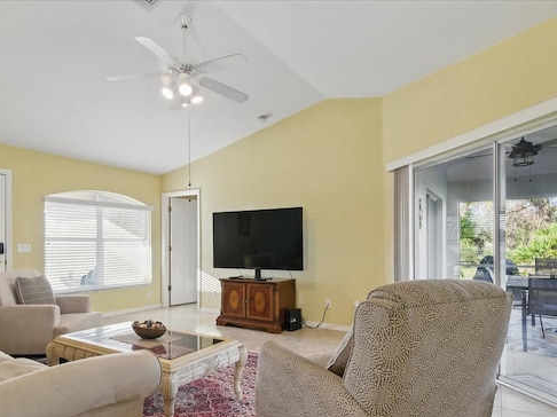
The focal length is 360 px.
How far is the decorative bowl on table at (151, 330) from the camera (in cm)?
258.0
